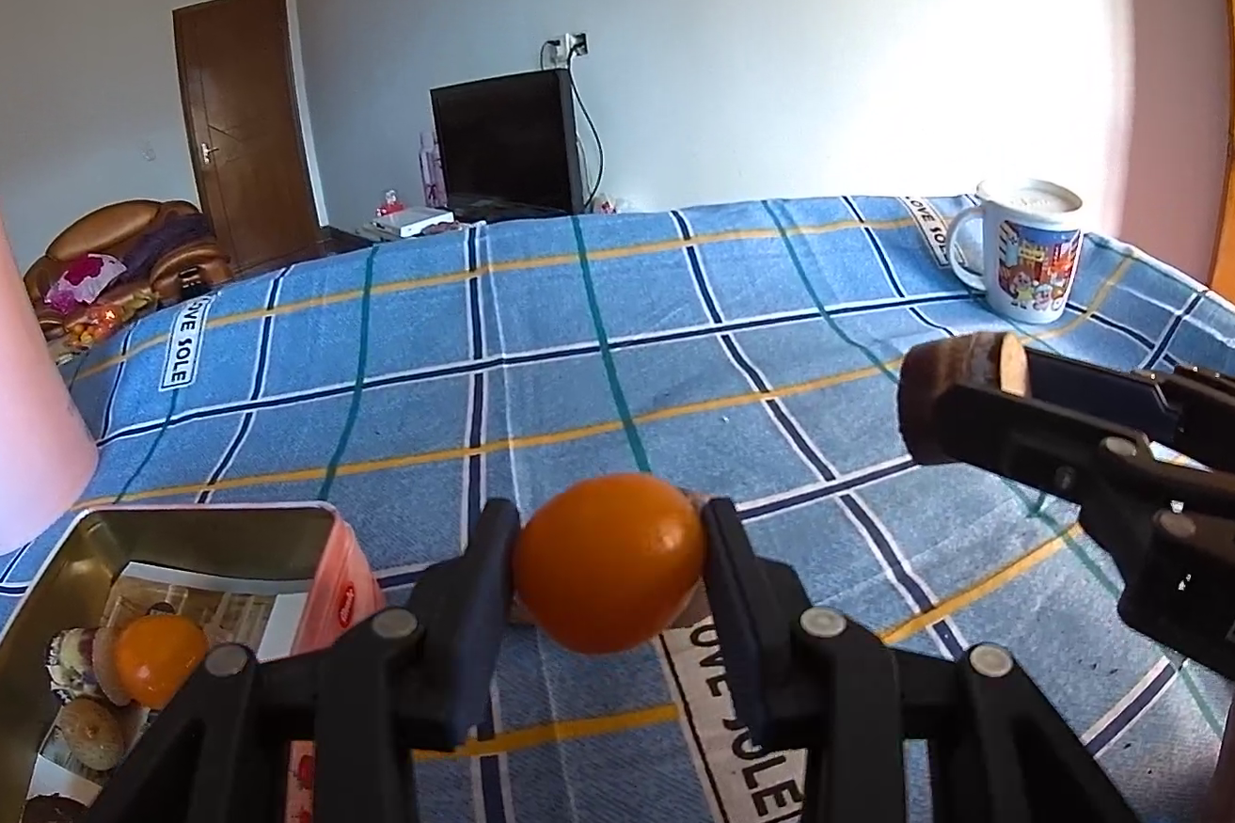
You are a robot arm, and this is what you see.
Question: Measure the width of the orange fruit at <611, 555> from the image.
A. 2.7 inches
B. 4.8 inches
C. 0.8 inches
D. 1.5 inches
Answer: D

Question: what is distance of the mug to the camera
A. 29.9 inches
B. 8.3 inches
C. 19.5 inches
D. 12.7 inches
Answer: D

